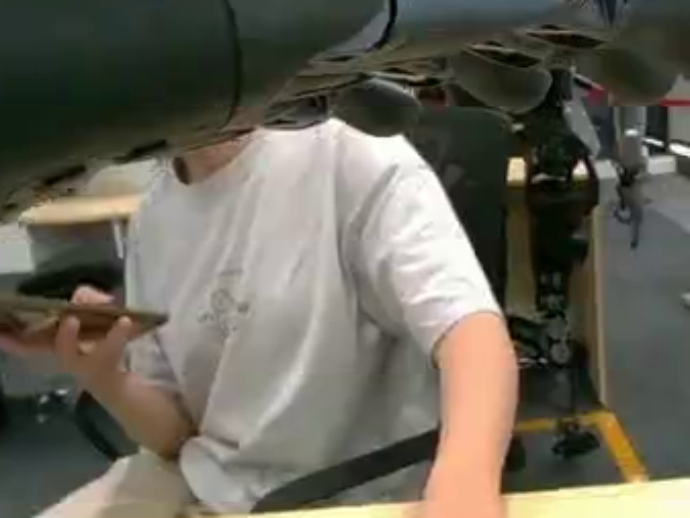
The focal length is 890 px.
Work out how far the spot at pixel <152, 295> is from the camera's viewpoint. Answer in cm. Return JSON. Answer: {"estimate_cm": 95.6}
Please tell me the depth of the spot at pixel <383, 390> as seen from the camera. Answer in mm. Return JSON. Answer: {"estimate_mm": 899}
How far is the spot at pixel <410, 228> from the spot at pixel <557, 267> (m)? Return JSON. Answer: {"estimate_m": 1.554}
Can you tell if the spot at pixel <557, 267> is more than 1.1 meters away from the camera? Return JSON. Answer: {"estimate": true}
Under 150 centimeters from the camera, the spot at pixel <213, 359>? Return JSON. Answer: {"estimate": true}
